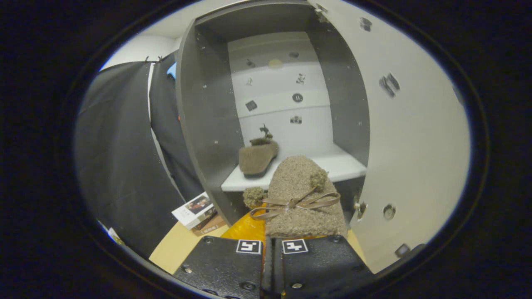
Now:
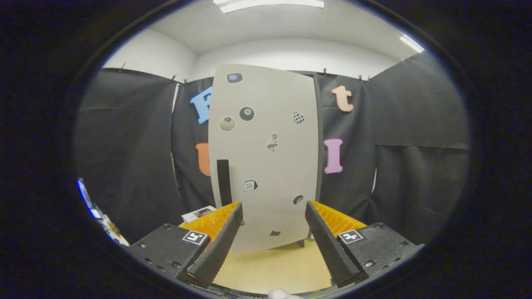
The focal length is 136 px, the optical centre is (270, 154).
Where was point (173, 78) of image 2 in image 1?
[146, 59]
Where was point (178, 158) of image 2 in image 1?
[163, 138]
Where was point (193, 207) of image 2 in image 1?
[194, 195]
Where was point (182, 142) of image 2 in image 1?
[163, 119]
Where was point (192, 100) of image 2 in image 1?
[168, 71]
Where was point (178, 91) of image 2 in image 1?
[153, 70]
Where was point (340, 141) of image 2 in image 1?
hidden
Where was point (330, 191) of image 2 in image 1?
hidden
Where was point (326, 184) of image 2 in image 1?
hidden
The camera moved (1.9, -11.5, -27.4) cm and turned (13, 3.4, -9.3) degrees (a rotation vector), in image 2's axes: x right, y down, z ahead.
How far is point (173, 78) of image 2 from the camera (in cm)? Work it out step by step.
In image 1: (146, 59)
Lens distortion: too large to triangulate
Estimated depth ≈ 81.6 cm
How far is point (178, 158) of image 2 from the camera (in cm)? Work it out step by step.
In image 1: (163, 138)
Lens distortion: too large to triangulate
Estimated depth ≈ 97.5 cm
